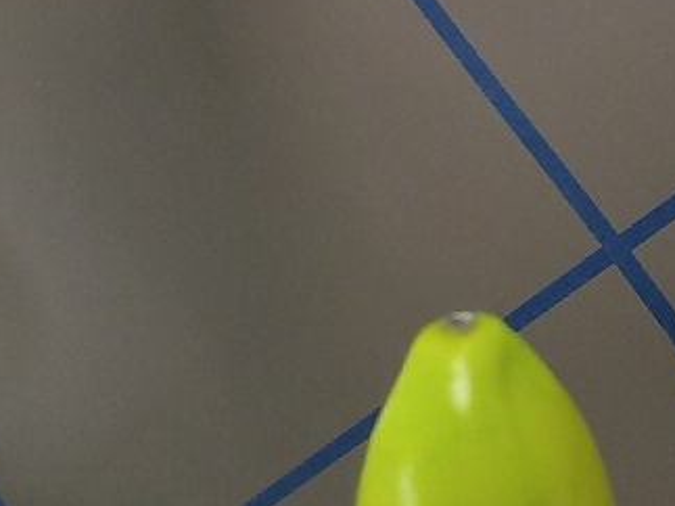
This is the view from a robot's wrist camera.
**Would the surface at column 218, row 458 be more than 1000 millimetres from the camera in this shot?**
No.

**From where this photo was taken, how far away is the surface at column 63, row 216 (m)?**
0.596 metres.

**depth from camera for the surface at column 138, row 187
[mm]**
574 millimetres.

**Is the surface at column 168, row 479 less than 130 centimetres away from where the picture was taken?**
Yes.

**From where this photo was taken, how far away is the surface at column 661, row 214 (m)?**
0.456 metres.

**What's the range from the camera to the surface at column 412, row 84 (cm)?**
50.3 centimetres.

